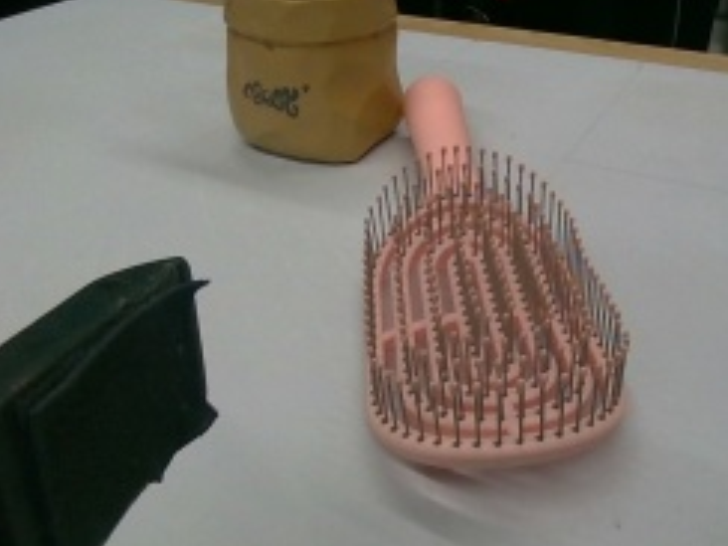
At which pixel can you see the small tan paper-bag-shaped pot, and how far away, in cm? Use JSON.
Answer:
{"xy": [314, 58], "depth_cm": 27.9}

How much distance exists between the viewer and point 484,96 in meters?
0.361

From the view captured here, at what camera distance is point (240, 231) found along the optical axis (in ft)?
0.888

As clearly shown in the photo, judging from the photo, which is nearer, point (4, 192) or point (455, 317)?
point (455, 317)

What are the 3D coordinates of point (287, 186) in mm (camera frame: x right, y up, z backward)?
(-33, 39, -298)

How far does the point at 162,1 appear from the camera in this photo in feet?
1.928

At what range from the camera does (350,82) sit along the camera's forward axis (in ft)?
0.942

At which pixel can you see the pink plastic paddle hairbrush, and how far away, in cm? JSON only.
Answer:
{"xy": [490, 323], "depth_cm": 18.8}

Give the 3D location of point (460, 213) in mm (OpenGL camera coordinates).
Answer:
(35, 21, -228)

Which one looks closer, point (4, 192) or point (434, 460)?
point (434, 460)

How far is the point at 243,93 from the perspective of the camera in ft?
1.014

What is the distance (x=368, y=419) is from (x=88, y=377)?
0.381ft

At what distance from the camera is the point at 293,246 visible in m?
0.258

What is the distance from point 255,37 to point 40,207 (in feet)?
0.392

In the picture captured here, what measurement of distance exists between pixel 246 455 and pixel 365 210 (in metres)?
0.124

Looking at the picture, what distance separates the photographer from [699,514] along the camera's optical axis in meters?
0.142

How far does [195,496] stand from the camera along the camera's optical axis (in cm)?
17.0

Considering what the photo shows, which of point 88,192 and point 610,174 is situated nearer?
point 610,174

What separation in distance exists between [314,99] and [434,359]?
0.154 metres
